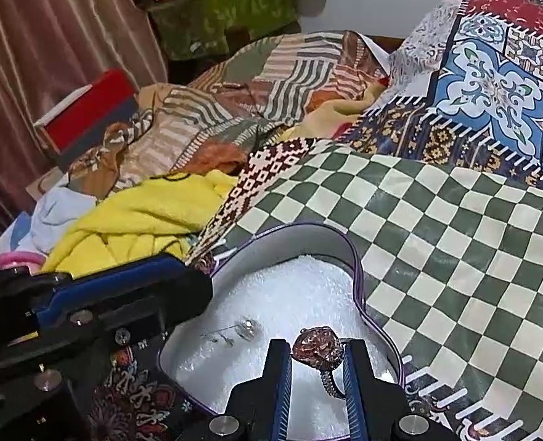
Quick one: the spot at pixel x=427, y=17 or the spot at pixel x=421, y=258, which is farther out from the camera?
A. the spot at pixel x=427, y=17
B. the spot at pixel x=421, y=258
Answer:
A
Checking: how far is the spot at pixel x=170, y=215 from my camera right now?
A. 17.3 cm
B. 8.9 cm
C. 33.7 cm
D. 65.7 cm
Answer:
C
What distance separates the spot at pixel x=99, y=221 from the spot at pixel x=257, y=19?
A. 122.6 cm
B. 538.6 cm
C. 58.5 cm
D. 257.0 cm
Answer:
A
How far does the camera sit from the spot at pixel x=398, y=175?
A. 32.4 cm
B. 20.1 cm
C. 52.3 cm
Answer:
B
Please compute the straight-line distance between the spot at pixel x=398, y=175 and the spot at pixel x=170, y=215.
A. 21.1 cm
B. 36.5 cm
C. 12.2 cm
D. 63.1 cm
Answer:
A
Tell me how far it is between the spot at pixel x=427, y=17 and the spot at pixel x=382, y=212.
A. 77.5 cm
B. 40.7 cm
C. 21.4 cm
D. 147.7 cm
Answer:
B
What depth does the camera see the spot at pixel x=99, y=221 at?
A. 21.6 cm
B. 53.5 cm
C. 34.0 cm
D. 13.7 cm
Answer:
C
